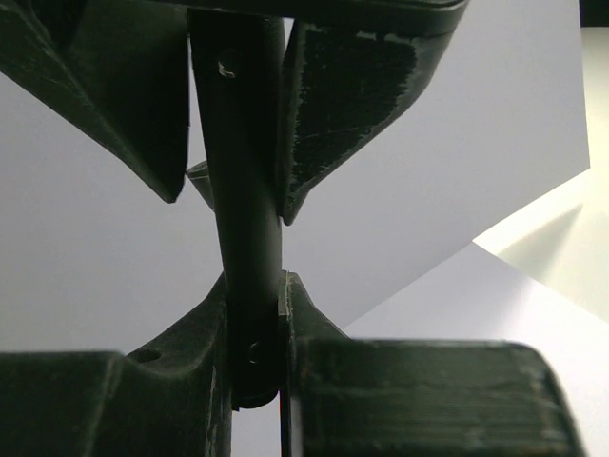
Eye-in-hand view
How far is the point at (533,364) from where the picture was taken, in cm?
3.3 centimetres or so.

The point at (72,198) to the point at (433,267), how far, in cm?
Somewhere around 73.7 centimetres.

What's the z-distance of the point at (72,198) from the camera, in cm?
61.2 centimetres.

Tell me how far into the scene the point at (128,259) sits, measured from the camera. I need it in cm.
Roughly 67.6 centimetres from the viewpoint.

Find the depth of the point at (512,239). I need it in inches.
Close to 38.6 inches.

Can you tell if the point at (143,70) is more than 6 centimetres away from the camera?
yes

